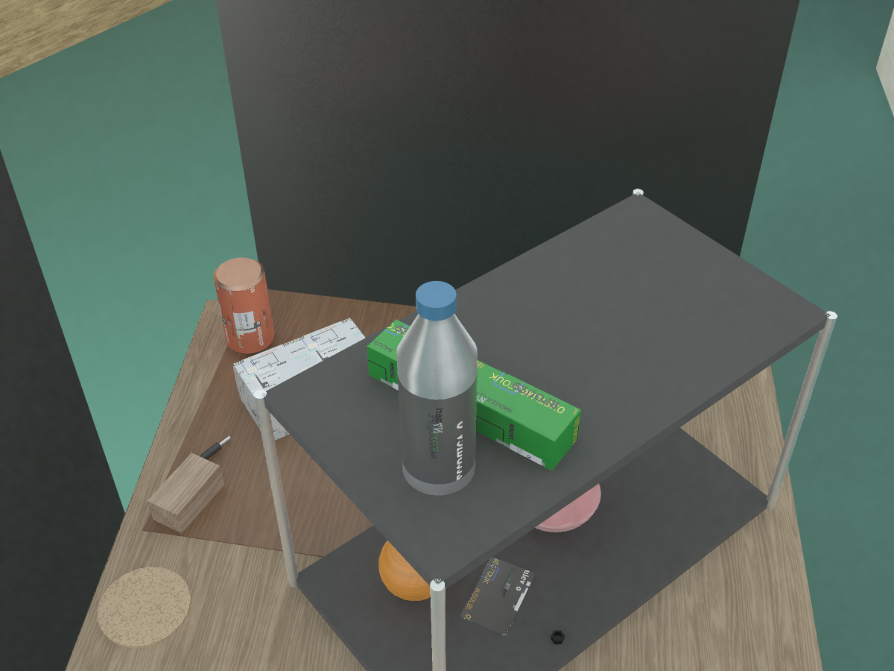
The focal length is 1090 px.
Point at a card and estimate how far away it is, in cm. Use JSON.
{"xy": [498, 596], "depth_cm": 118.6}
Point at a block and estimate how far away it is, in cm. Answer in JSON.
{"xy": [186, 493], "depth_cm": 126.2}
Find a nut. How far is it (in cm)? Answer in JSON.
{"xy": [559, 634], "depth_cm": 114.9}
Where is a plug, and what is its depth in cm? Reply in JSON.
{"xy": [214, 449], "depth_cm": 134.5}
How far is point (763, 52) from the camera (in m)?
1.529
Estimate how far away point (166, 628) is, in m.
1.172
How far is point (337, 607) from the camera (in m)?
1.178
